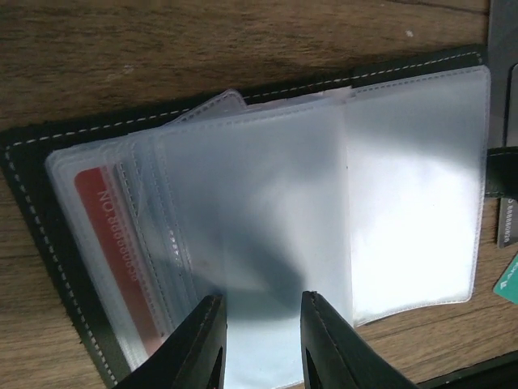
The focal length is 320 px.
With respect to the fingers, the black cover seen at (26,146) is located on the left.
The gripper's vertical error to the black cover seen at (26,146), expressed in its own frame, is 5.0 cm up.
